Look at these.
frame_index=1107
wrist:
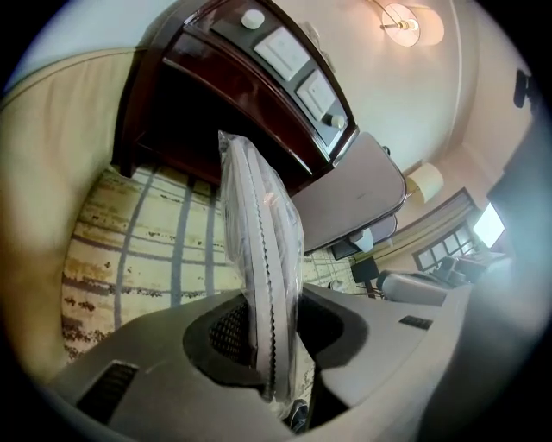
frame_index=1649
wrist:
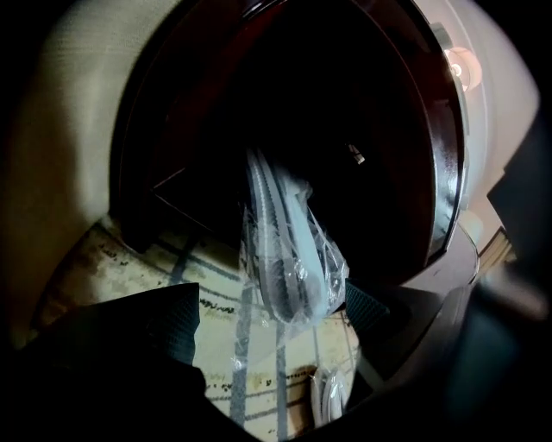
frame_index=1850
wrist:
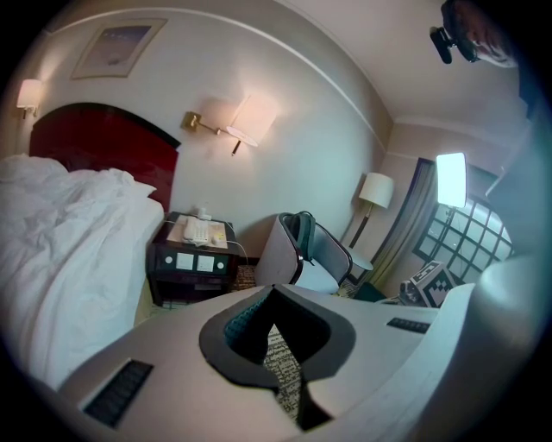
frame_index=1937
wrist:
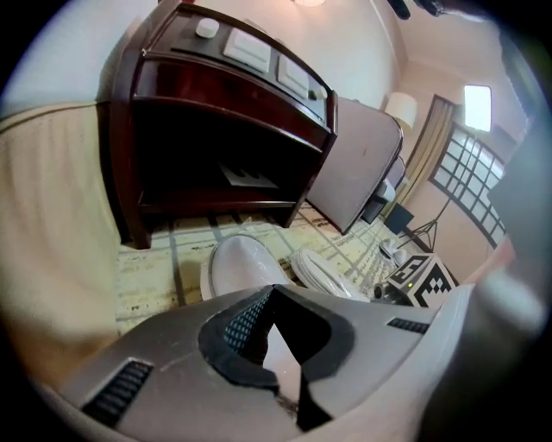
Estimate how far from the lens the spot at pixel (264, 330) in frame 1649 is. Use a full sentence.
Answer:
The z-distance from the camera to the spot at pixel (264, 330) in frame 1649 is 7.4 inches.
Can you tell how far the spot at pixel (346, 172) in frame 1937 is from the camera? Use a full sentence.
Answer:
The distance between the lens and the spot at pixel (346, 172) in frame 1937 is 24.1 inches.
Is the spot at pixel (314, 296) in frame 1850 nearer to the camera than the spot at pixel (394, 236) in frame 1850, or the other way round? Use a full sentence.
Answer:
Between the spot at pixel (394, 236) in frame 1850 and the spot at pixel (314, 296) in frame 1850, the lens is nearest to the spot at pixel (314, 296) in frame 1850.
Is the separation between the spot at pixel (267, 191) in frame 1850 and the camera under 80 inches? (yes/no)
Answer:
Yes
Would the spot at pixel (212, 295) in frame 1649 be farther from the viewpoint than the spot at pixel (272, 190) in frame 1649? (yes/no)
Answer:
Yes
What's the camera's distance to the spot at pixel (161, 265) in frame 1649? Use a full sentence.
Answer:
The depth of the spot at pixel (161, 265) in frame 1649 is 5.7 inches.
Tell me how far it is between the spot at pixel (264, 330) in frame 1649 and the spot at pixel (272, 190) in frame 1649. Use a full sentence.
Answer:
The actual distance between the spot at pixel (264, 330) in frame 1649 and the spot at pixel (272, 190) in frame 1649 is close to 9.3 inches.
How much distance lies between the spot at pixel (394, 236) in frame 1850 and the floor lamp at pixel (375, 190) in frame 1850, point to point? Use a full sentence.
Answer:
distance from the spot at pixel (394, 236) in frame 1850 to the floor lamp at pixel (375, 190) in frame 1850 is roughly 31.1 inches
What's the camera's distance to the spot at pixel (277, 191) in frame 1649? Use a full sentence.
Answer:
The spot at pixel (277, 191) in frame 1649 sits 5.0 inches from the camera.
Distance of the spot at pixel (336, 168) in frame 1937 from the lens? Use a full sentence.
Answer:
From where the picture was taken, the spot at pixel (336, 168) in frame 1937 is about 26.0 inches away.
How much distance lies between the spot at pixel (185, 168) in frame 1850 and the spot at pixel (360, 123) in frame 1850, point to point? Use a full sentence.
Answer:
The spot at pixel (185, 168) in frame 1850 and the spot at pixel (360, 123) in frame 1850 are 77.5 inches apart.
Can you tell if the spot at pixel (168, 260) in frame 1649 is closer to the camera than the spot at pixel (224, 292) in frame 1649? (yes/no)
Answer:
Yes
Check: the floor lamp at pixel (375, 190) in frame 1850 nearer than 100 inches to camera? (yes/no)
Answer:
Yes
